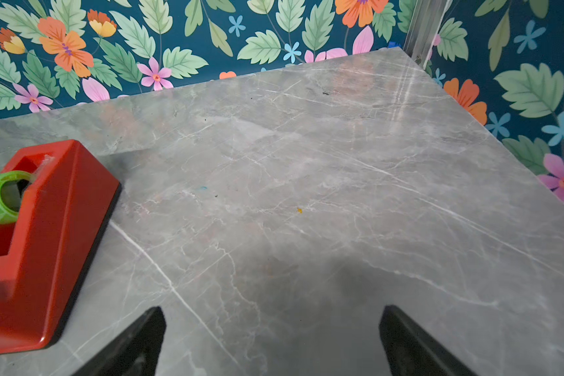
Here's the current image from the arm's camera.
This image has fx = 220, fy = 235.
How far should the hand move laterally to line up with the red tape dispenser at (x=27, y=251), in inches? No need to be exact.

Left by 7 inches.

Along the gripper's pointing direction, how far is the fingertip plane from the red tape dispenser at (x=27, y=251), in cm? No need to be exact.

Around 6 centimeters.

